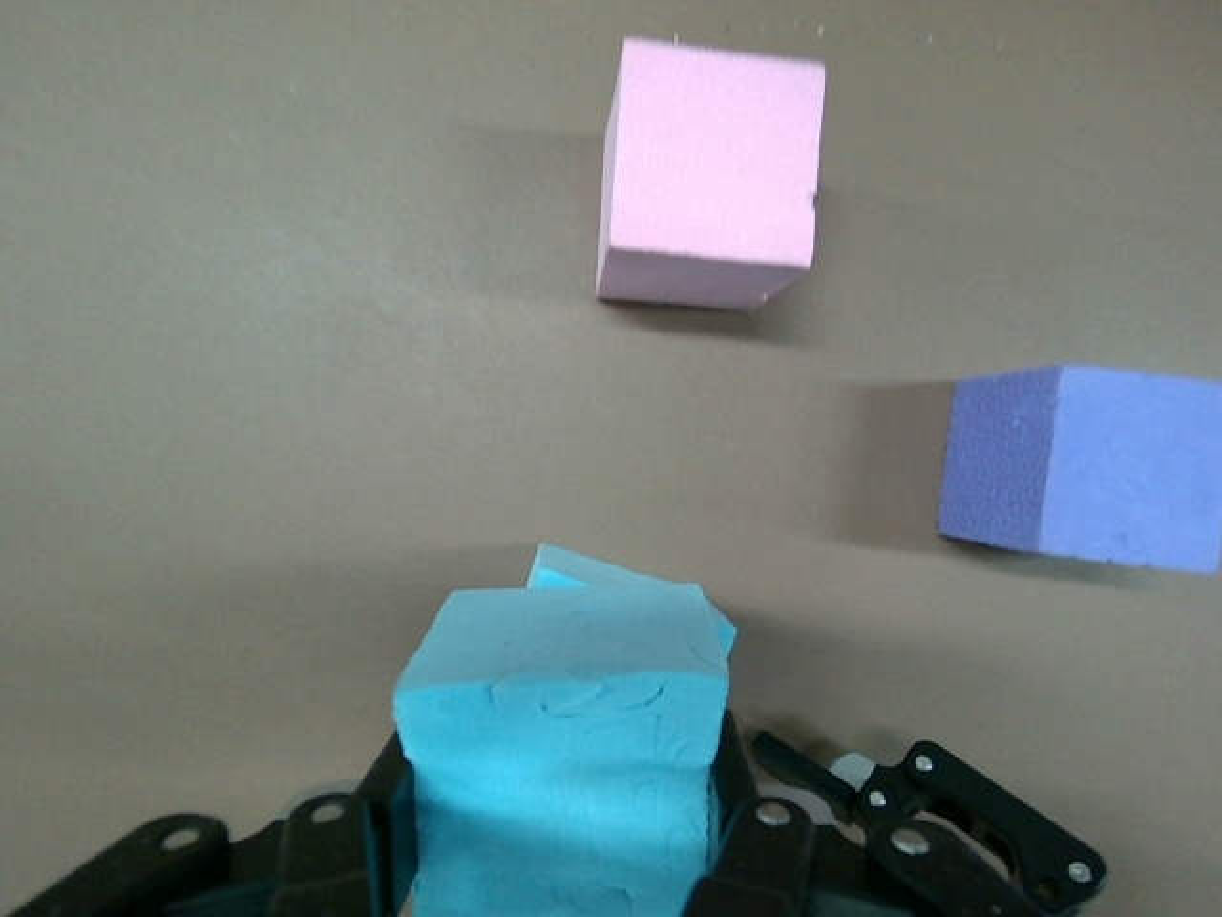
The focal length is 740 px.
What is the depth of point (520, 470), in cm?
26.6
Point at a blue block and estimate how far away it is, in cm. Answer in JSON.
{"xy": [1089, 463], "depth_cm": 21.7}
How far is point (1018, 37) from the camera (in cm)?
27.7
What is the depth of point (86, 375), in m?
0.252
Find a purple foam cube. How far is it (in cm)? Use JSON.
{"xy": [711, 153], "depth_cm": 20.6}
